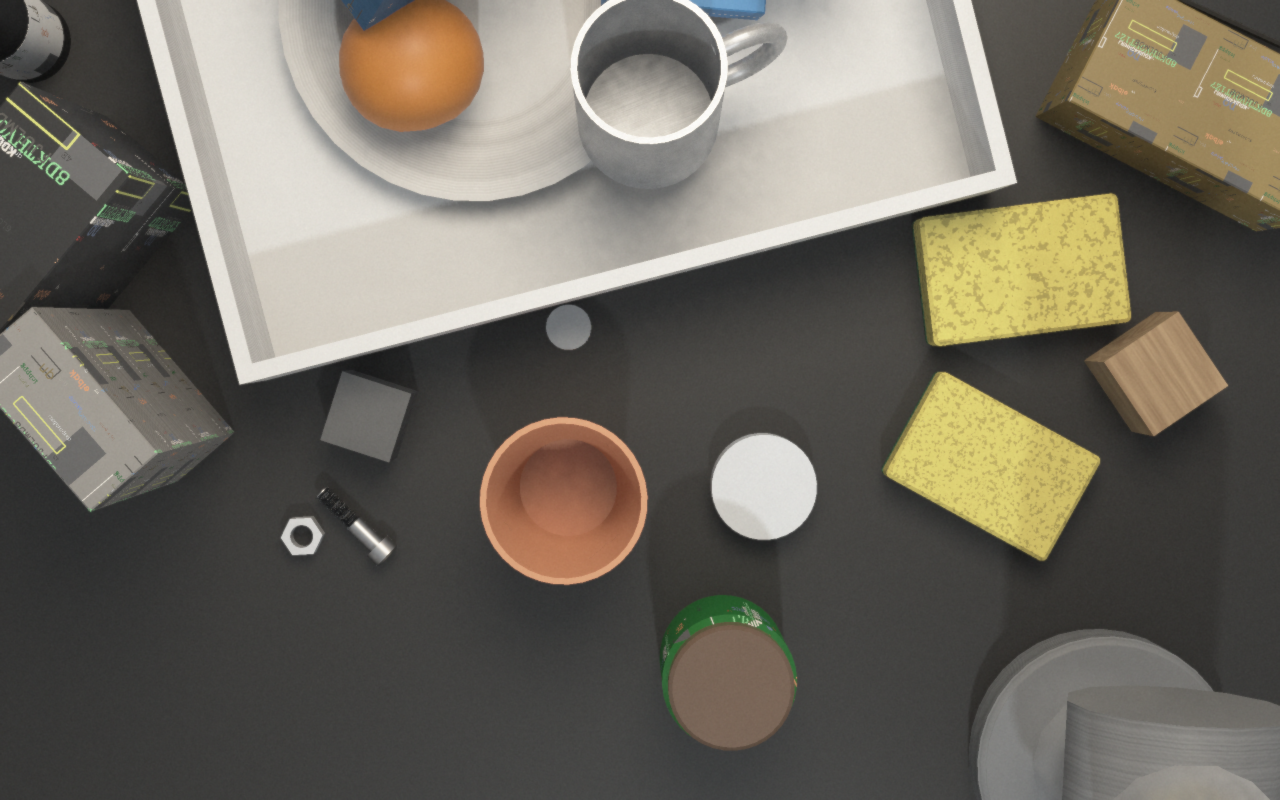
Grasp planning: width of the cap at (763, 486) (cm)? 5.6
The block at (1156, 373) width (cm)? 5.5
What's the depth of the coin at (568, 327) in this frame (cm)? 109.3
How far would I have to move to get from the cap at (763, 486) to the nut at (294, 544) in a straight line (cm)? 25.1
